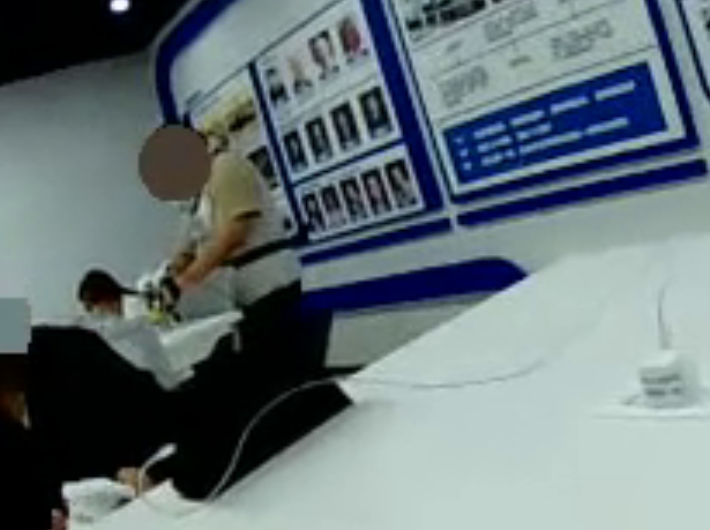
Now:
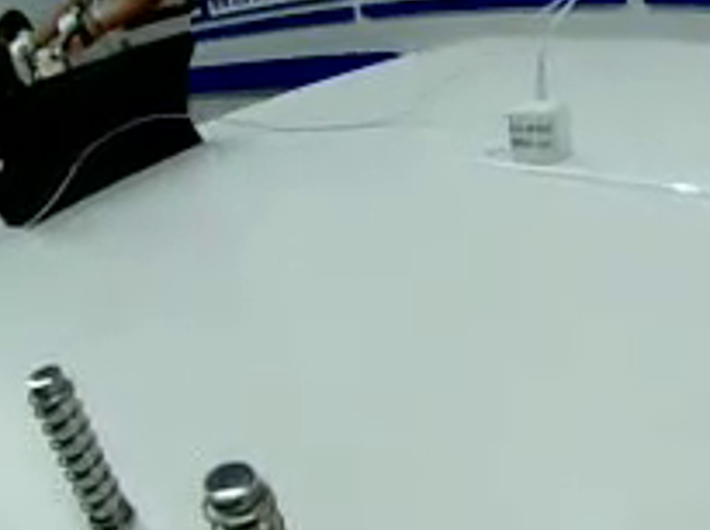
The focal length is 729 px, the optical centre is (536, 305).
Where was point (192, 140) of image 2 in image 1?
[342, 402]
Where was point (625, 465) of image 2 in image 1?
out of view
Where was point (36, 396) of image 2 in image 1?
out of view
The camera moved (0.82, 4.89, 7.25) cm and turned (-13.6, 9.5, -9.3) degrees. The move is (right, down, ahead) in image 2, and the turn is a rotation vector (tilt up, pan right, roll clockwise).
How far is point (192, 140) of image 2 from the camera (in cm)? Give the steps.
Match in image 1: (342, 402)
Lens distortion: too large to triangulate
Depth: about 69.9 cm
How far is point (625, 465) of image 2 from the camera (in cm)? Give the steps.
Match in image 1: out of view, so can't triangulate
Depth: about 21.7 cm
